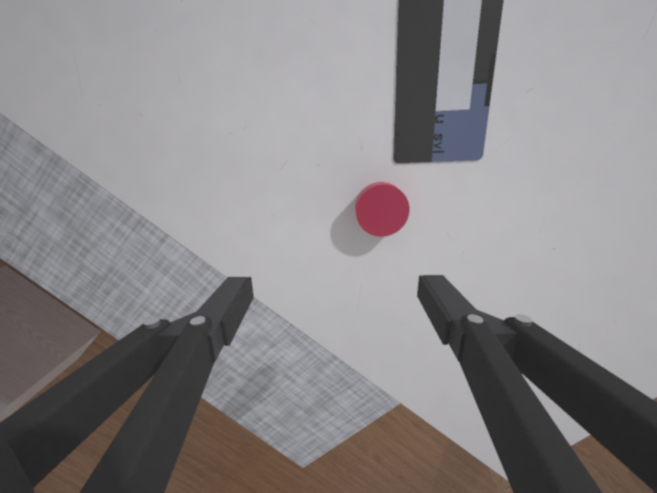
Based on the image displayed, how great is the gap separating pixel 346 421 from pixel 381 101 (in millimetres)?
257

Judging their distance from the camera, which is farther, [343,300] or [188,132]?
[343,300]

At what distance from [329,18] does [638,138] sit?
19.1cm

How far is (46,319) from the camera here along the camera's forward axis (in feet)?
3.948

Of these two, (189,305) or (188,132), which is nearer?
(188,132)

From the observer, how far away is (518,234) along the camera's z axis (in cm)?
19.5

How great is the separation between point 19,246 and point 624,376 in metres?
0.472

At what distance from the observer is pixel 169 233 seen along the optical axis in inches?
8.10

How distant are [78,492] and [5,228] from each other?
8.173 ft

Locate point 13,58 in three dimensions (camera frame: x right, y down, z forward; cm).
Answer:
(-18.5, -11.0, 17.2)

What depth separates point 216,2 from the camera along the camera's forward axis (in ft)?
0.518

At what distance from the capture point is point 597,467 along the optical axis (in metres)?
1.487

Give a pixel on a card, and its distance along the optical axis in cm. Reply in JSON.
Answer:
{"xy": [444, 78], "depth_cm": 16.5}

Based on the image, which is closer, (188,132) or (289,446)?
(188,132)

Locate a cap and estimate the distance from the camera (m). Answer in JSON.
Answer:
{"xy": [381, 209], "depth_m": 0.180}

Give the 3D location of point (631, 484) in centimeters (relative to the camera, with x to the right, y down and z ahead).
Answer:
(157.4, 123.3, 151.7)

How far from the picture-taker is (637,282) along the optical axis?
0.203 meters

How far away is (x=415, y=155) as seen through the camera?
0.180 m

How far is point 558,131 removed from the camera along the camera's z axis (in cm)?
17.2
